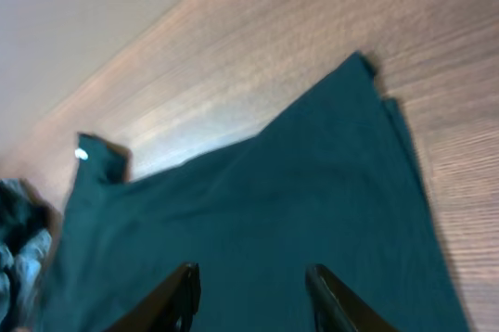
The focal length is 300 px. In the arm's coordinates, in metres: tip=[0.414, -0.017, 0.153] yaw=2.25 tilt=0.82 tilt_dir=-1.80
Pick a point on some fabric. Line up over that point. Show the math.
Fabric: at (301, 197)
Where the gripper would land: (370, 245)
Error right in the picture ≈ -0.057 m
Error up in the picture ≈ 0.039 m
Picture right, in the arm's axes = (cos(yaw), sin(yaw)) = (cos(2.25), sin(2.25)) = (-0.628, 0.778)
Picture up, in the arm's axes = (-sin(yaw), cos(yaw)) = (-0.778, -0.628)
Move = error right · picture right + error up · picture up = -0.057 · (-0.628, 0.778) + 0.039 · (-0.778, -0.628) = (0.005, -0.069) m
New position = tip + move = (0.414, -0.017) + (0.005, -0.069) = (0.419, -0.086) m
Distance to move = √(0.005² + (-0.069)²) = 0.069 m
Lined up before moving (within 0.02 m)? 0.069 ≥ 0.02, so no
